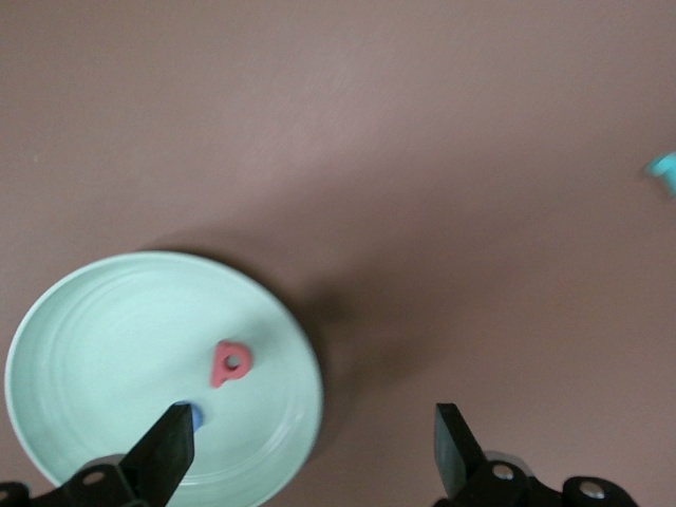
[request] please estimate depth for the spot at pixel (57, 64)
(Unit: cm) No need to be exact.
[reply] 24
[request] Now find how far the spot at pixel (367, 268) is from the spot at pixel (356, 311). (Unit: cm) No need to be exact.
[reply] 3
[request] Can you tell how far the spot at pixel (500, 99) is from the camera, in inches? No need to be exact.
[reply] 10
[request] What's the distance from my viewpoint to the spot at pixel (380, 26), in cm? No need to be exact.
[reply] 24
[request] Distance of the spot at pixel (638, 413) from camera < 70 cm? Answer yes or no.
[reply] Yes
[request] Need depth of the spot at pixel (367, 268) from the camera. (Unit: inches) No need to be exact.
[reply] 11
